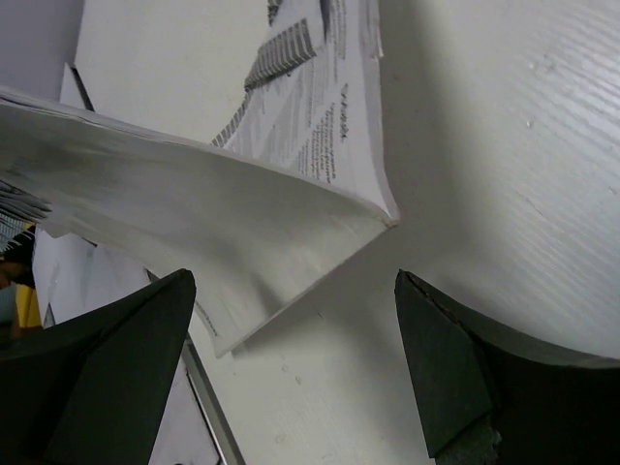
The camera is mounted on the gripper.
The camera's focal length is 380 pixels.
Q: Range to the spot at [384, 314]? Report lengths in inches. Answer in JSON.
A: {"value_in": 8.3}
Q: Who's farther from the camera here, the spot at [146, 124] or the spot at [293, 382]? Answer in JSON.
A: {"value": "spot at [146, 124]"}
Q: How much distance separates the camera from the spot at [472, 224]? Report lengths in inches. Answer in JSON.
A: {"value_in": 6.9}
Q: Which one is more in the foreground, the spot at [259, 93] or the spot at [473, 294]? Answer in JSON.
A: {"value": "spot at [473, 294]"}
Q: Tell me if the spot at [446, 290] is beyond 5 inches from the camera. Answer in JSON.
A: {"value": true}
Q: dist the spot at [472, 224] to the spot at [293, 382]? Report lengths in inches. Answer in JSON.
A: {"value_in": 6.5}
